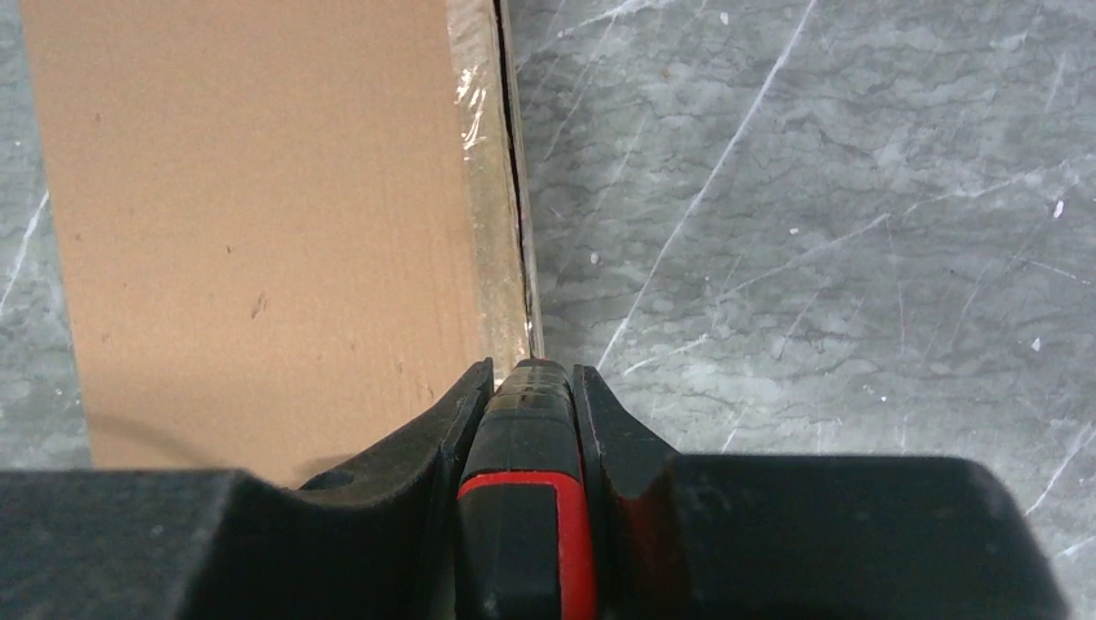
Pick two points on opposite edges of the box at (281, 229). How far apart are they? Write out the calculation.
Real size: about 18.2 cm
Edges: (61, 254), (521, 202)
Size in pixels = sqrt((521 - 61)^2 + (254 - 202)^2) = 463 px
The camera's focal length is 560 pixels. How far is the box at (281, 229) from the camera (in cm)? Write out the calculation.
Depth = focal length * real size / size in pixels = 560 * 18.2 / 463 = 22.0 cm
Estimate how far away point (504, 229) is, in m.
0.21
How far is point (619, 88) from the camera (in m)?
0.27
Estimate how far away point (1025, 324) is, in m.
0.28
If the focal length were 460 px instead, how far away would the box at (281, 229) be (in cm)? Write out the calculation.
Depth = focal length * real size / size in pixels = 460 * 18.2 / 463 = 18.1 cm
